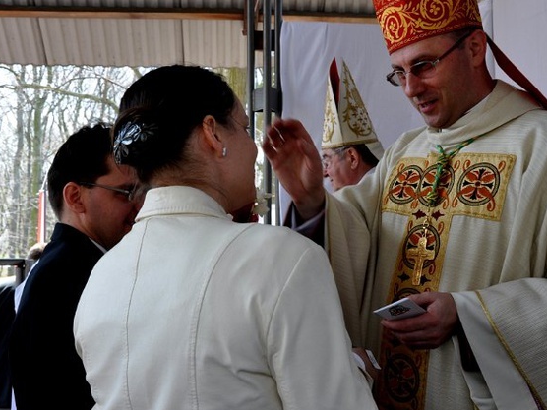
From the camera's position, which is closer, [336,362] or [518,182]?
[336,362]

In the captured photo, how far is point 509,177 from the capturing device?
217cm

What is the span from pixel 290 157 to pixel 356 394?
0.90 metres

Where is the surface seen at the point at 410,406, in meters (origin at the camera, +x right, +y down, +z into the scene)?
(0.36, 0.53, 2.20)

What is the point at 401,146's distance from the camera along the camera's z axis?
101 inches

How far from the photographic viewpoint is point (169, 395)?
1.36m

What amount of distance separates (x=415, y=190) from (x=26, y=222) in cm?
1059

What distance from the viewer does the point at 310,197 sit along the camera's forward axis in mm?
2211

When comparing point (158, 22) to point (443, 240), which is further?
point (158, 22)

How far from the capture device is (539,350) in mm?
1951

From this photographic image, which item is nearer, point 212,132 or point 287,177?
point 212,132

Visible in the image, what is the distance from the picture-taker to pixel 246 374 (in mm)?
1326

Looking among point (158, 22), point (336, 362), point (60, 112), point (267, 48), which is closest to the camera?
point (336, 362)

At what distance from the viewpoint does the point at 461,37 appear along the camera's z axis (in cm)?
233

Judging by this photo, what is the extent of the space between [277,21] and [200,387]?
2.86 metres

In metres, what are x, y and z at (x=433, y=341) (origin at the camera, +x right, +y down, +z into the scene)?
(0.37, 0.32, 1.96)

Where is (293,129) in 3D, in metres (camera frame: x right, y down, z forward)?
(0.05, -0.19, 2.09)

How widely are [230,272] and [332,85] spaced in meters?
2.38

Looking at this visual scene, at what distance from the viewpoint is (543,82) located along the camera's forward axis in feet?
11.1

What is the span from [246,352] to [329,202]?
1.01 metres

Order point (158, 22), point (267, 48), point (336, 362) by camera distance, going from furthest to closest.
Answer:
point (158, 22) > point (267, 48) > point (336, 362)

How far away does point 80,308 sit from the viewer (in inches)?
60.8

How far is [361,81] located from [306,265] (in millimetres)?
2952
